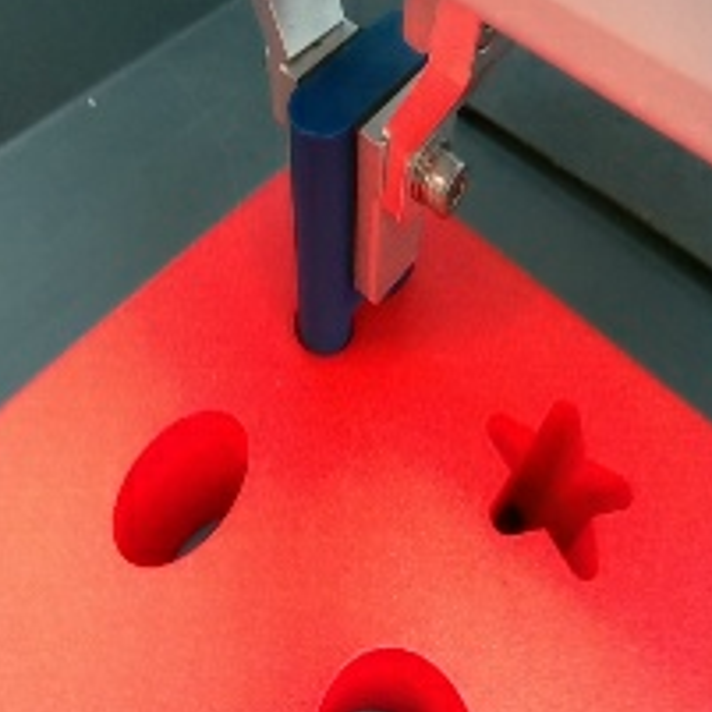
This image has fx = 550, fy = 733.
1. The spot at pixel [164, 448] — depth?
Approx. 0.145 m.
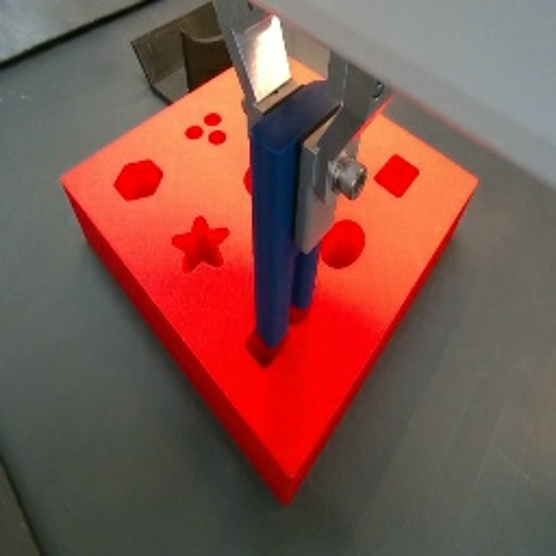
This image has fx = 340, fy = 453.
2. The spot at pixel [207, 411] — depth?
Approx. 0.222 m.
